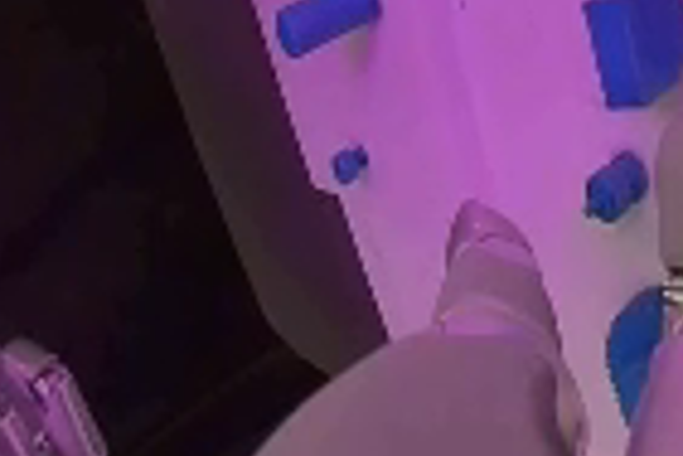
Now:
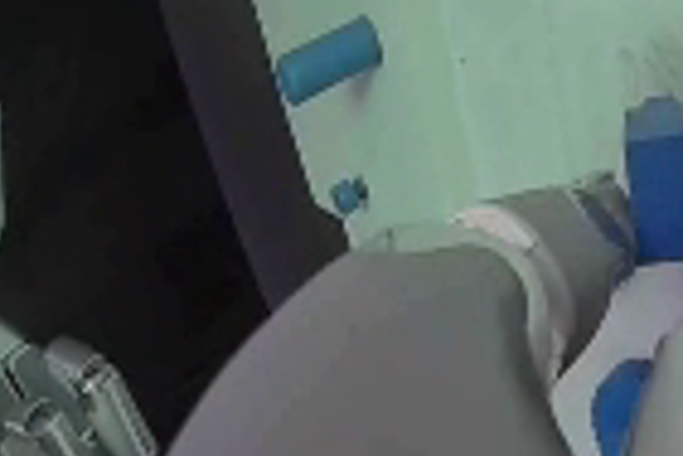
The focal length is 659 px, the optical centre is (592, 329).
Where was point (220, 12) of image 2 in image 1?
[210, 0]
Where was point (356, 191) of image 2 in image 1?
[356, 160]
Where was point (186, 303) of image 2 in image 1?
[183, 329]
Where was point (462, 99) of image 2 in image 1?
[463, 41]
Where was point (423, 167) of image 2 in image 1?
[426, 125]
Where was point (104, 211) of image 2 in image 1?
[98, 239]
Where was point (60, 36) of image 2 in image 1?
[49, 65]
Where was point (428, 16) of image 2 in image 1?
out of view
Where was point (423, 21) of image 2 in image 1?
out of view
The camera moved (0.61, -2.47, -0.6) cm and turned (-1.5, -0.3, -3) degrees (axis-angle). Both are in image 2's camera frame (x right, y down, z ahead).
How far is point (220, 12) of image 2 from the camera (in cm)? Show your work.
Match in image 1: (210, 0)
Lens distortion: too large to triangulate
Depth by eye ≈ 38.2 cm
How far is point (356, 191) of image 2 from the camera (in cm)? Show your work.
Match in image 1: (356, 160)
Lens distortion: too large to triangulate
Depth by eye ≈ 29.4 cm
